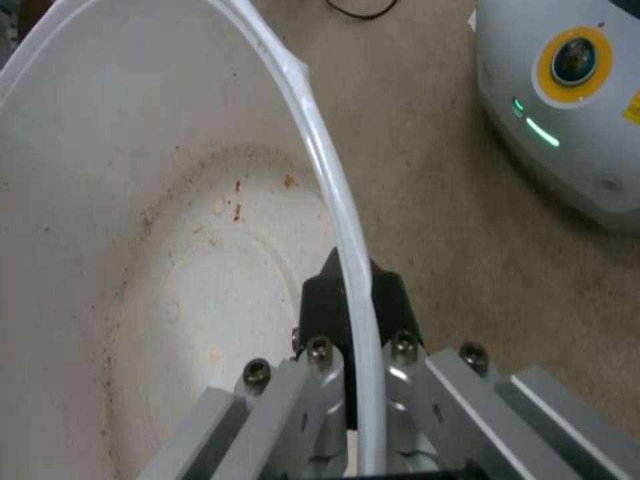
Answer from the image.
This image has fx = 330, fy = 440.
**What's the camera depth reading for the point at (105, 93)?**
19.2 cm

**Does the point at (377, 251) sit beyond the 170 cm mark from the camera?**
no

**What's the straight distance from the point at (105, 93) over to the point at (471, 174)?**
69.1 cm

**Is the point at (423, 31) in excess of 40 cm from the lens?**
yes

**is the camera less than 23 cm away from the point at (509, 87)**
no

